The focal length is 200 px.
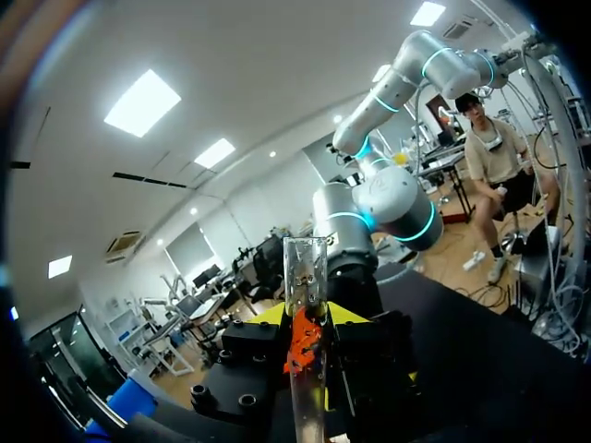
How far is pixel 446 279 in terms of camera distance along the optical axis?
1284 millimetres

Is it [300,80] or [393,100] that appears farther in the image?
[300,80]

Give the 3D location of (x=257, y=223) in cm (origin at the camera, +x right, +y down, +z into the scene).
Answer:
(-128.4, -20.2, 510.2)

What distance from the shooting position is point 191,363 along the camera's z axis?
2.276 metres

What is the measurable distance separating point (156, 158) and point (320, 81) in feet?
8.538

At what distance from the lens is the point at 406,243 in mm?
326

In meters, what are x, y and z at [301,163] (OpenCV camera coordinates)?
(-0.111, -1.818, 5.061)

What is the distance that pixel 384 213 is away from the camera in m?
0.286

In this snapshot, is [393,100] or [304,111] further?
[304,111]

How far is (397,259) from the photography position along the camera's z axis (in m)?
1.930

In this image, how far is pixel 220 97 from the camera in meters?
1.648

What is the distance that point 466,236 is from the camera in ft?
4.994

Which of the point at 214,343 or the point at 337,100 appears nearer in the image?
the point at 214,343

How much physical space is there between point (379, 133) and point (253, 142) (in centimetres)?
365.7

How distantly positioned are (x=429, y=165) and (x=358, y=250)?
254.7 centimetres

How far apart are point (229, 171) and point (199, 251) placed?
2777 millimetres

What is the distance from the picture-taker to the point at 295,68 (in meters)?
1.831
